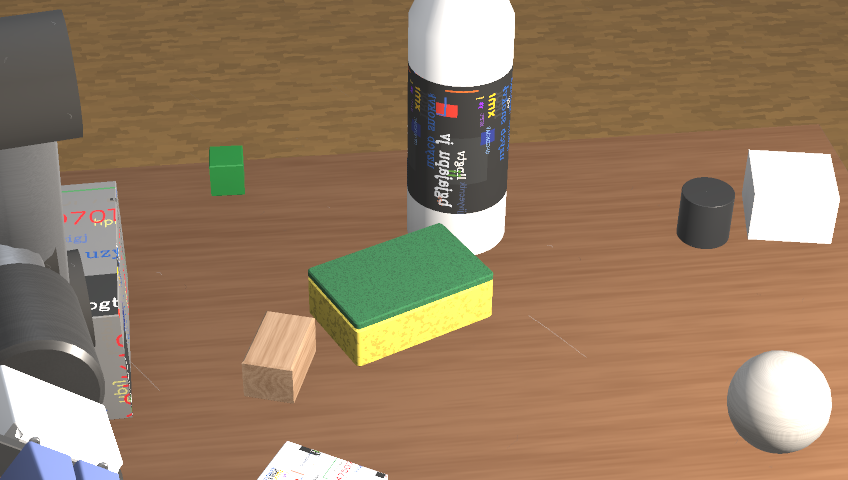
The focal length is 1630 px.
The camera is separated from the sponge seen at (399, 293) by 113.3 centimetres.
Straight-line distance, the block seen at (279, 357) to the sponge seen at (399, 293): 10.0 centimetres.
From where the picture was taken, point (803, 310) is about 118.8 centimetres away.
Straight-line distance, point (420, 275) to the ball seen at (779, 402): 27.0 centimetres.
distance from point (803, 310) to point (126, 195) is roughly 53.2 centimetres
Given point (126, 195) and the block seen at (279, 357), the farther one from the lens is point (126, 195).
